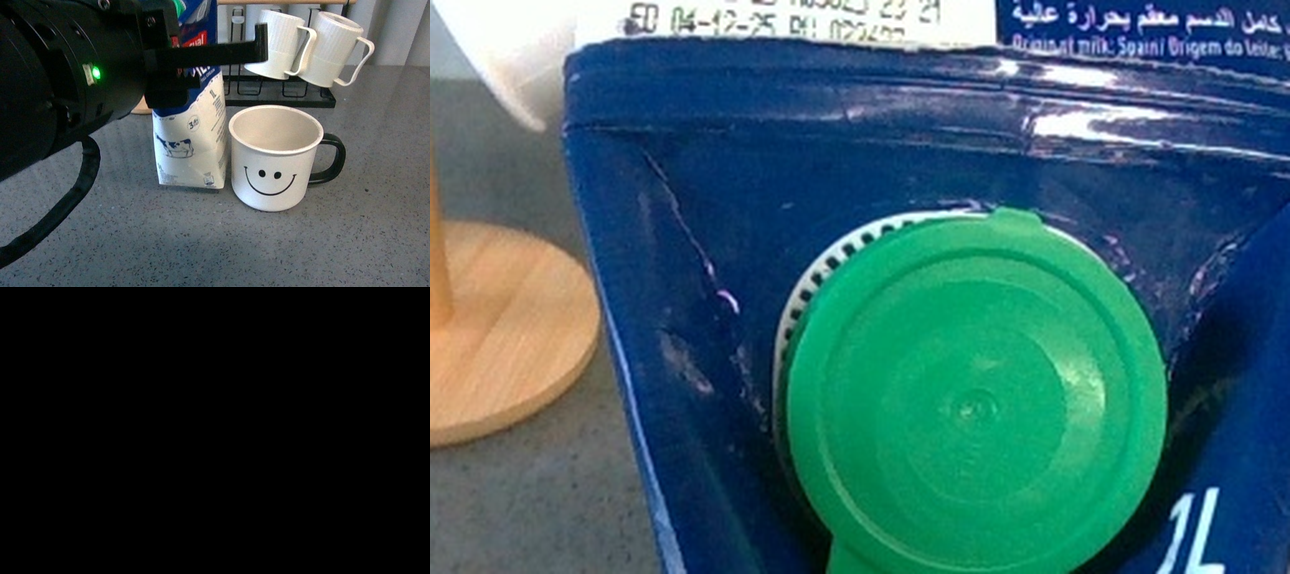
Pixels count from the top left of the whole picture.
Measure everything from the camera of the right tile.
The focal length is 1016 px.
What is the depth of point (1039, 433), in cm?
7.6
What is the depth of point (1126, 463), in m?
0.08
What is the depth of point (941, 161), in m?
0.08
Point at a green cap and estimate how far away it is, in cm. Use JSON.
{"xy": [976, 422], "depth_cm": 7.6}
